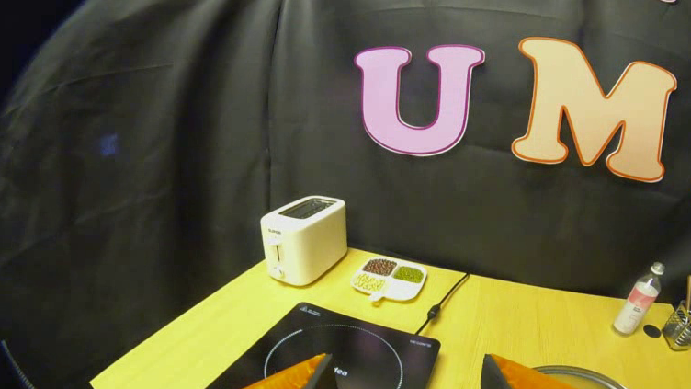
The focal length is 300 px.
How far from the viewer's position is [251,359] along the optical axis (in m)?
0.34

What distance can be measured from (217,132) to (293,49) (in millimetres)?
326

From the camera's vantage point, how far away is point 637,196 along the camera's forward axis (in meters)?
0.37

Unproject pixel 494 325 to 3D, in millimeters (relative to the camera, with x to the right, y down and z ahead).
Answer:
(267, 270, 436)

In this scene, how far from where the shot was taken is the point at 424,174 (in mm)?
632

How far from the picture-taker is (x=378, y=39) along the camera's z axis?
60.2cm

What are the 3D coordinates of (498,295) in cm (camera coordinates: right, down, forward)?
(32.0, 24.0, 52.4)

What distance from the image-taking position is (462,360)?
0.36 meters

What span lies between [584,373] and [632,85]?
1.938 ft

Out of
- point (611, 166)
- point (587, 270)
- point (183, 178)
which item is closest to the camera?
point (611, 166)

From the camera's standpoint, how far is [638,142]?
0.34 metres

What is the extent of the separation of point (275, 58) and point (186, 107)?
287 millimetres

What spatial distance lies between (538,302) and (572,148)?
37.5 centimetres

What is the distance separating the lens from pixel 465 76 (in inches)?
20.47

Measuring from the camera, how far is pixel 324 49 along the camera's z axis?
2.235 ft

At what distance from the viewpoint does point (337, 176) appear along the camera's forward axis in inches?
29.59

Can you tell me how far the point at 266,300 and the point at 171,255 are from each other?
0.35 metres

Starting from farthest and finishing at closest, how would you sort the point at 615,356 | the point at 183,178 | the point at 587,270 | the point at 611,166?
the point at 183,178 > the point at 587,270 > the point at 611,166 > the point at 615,356

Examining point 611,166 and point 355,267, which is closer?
point 611,166

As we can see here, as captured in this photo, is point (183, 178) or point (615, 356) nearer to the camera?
point (615, 356)

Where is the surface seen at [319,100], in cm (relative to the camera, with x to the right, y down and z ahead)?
(-7.6, -27.4, 72.4)

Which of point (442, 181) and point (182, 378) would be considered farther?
point (442, 181)

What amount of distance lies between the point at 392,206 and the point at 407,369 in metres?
0.44
